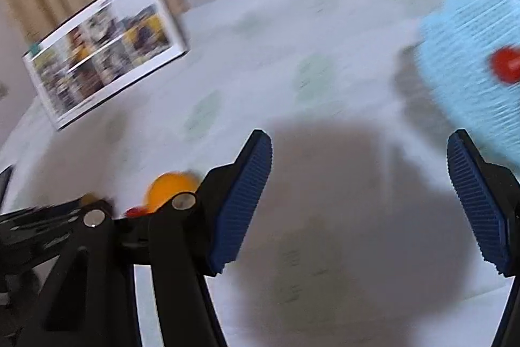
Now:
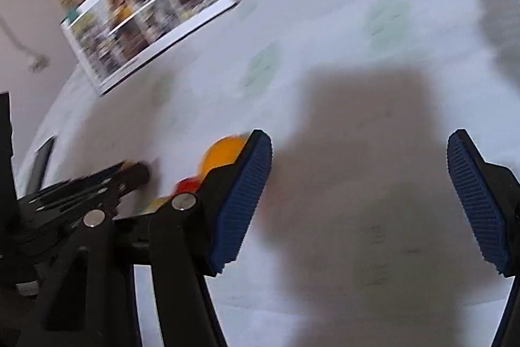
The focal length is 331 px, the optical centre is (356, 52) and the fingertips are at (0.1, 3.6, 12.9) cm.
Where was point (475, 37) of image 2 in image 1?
[389, 90]
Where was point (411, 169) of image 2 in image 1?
[325, 203]
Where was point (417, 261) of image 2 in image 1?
[326, 281]
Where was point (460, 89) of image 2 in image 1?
[371, 136]
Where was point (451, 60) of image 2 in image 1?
[365, 111]
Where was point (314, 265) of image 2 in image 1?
[240, 284]
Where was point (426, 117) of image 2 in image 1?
[340, 160]
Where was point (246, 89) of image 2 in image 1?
[189, 132]
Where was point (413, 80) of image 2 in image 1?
[330, 128]
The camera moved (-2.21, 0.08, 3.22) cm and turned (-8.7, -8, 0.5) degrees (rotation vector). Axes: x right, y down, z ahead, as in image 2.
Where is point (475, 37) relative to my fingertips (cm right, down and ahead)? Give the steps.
Match in image 1: (389, 90)
Lens distortion: too large to triangulate
Depth by eye: about 22.6 cm
Right of the camera: about 8.5 cm
Down from the camera: about -1.1 cm
Offset = (right, down, depth) - fingertips = (8.5, -1.1, 22.6) - (0.1, 3.6, 12.9) = (8.4, -4.7, 9.7) cm
Is that point where the fingertips would close? no
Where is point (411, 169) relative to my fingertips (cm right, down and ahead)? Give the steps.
Match in image 1: (325, 203)
Lens distortion: too large to triangulate
Depth by eye: about 17.1 cm
Right of the camera: about 3.0 cm
Down from the camera: about 6.4 cm
Offset = (right, down, depth) - fingertips = (3.0, 6.4, 17.1) - (0.1, 3.6, 12.9) = (2.9, 2.8, 4.2) cm
Is that point where the fingertips would close? no
